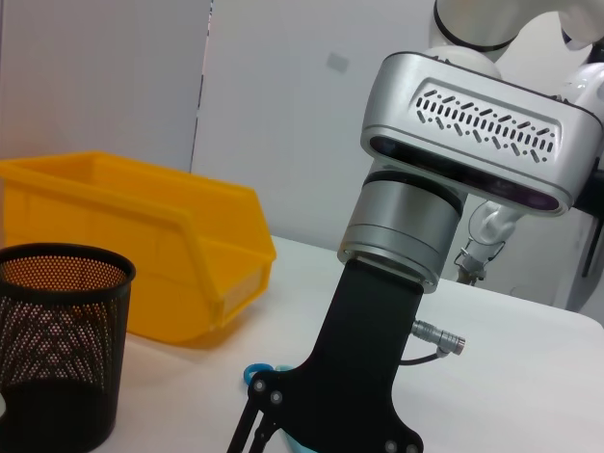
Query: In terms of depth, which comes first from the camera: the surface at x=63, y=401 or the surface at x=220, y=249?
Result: the surface at x=63, y=401
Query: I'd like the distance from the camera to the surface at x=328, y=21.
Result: approx. 837mm
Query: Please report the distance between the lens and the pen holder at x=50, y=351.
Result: approx. 321mm
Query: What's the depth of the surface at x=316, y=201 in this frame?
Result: approx. 890mm
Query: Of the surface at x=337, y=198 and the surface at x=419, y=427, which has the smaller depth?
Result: the surface at x=419, y=427
